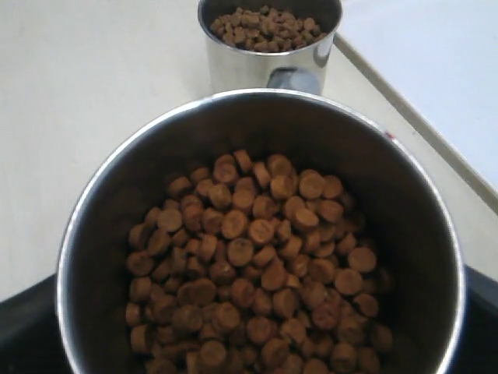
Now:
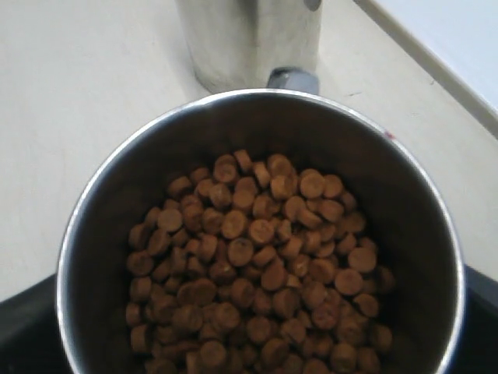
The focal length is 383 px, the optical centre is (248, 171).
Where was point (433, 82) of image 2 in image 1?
[418, 136]
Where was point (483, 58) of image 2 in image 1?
[459, 118]
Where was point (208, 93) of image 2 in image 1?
hidden
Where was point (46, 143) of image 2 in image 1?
[88, 175]
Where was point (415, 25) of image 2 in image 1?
[403, 87]
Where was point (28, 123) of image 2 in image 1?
[71, 156]
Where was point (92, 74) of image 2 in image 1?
[127, 115]
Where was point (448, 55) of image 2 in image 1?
[431, 115]
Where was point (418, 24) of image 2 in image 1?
[406, 87]
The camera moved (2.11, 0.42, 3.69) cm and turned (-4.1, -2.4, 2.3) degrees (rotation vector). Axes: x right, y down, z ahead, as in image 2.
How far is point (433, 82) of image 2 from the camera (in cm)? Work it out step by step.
In image 1: (418, 136)
Lens distortion: small
Without the rotation = (418, 136) rotated by (4.1, 2.4, -2.3) degrees = (437, 100)
Disparity in y = 100 - 82 = 18 px
Pixels from centre = 100 - 171 = -71 px
Depth = (focal length · move down - pixels from centre · move ahead) / disparity = (383 · 0.42 - (-71) · 3.69) / 18 = (160.86 - (-261.99)) / 18 = 422.85 / 18 = 23.5 cm
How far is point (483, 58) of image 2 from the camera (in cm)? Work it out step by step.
In image 1: (459, 118)
Lens distortion: small
Without the rotation = (459, 118) rotated by (4.1, 2.4, -2.3) degrees = (481, 79)
Disparity in y = 79 - 58 = 21 px
Pixels from centre = 79 - 171 = -92 px
Depth = (focal length · move down - pixels from centre · move ahead) / disparity = (383 · 0.42 - (-92) · 3.69) / 21 = (160.86 - (-339.48)) / 21 = 500.34 / 21 = 23.8 cm
